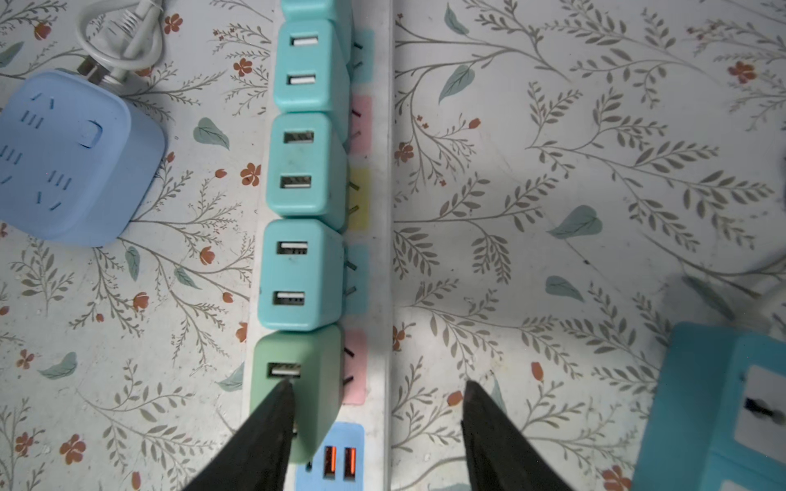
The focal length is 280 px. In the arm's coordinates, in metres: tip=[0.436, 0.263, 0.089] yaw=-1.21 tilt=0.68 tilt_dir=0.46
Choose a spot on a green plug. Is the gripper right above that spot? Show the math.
Green plug: at (306, 353)
Going straight down, the gripper lands at: (383, 364)
Error right in the image ≈ -0.025 m
Error up in the image ≈ 0.012 m
Image right, in the arm's axes = (cos(yaw), sin(yaw)) = (cos(-1.21), sin(-1.21)) = (0.353, -0.936)
Image up, in the arm's axes = (-sin(yaw), cos(yaw)) = (0.936, 0.353)
Move = error right × image right + error up × image up = -0.025 × (0.353, -0.936) + 0.012 × (0.936, 0.353) = (0.002, 0.028) m
Goal = tip + move = (0.436, 0.263) + (0.002, 0.028) = (0.438, 0.291) m
Distance to move = √(0.002² + 0.028²) = 0.028 m
Lined up (within 0.02 m)? 0.028 ≥ 0.02, so no
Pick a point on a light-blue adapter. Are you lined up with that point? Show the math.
Light-blue adapter: at (697, 403)
Going straight down, the gripper lands at: (383, 364)
Error right in the image ≈ 0.152 m
Error up in the image ≈ -0.018 m
Image right, in the arm's axes = (cos(yaw), sin(yaw)) = (cos(-1.21), sin(-1.21)) = (0.353, -0.936)
Image up, in the arm's axes = (-sin(yaw), cos(yaw)) = (0.936, 0.353)
Move = error right × image right + error up × image up = 0.152 × (0.353, -0.936) + (-0.018) × (0.936, 0.353) = (0.037, -0.149) m
Goal = tip + move = (0.436, 0.263) + (0.037, -0.149) = (0.473, 0.114) m
Distance to move = √(0.037² + (-0.149)²) = 0.154 m
Lined up (within 0.02 m)? 0.154 ≥ 0.02, so no
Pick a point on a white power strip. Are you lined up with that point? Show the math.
White power strip: at (381, 221)
Going straight down, the gripper lands at: (383, 364)
Error right in the image ≈ 0.000 m
Error up in the image ≈ 0.070 m
Image right, in the arm's axes = (cos(yaw), sin(yaw)) = (cos(-1.21), sin(-1.21)) = (0.353, -0.936)
Image up, in the arm's axes = (-sin(yaw), cos(yaw)) = (0.936, 0.353)
Move = error right × image right + error up × image up = 0.000 × (0.353, -0.936) + 0.070 × (0.936, 0.353) = (0.066, 0.025) m
Goal = tip + move = (0.436, 0.263) + (0.066, 0.025) = (0.502, 0.288) m
Distance to move = √(0.066² + 0.025²) = 0.071 m
Lined up (within 0.02 m)? 0.071 ≥ 0.02, so no
